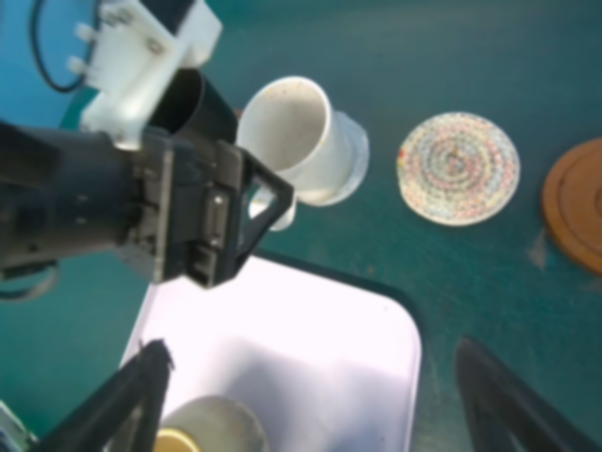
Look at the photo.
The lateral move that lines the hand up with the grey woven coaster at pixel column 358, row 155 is 6.3cm to the right.
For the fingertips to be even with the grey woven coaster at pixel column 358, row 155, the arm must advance 24.3cm.
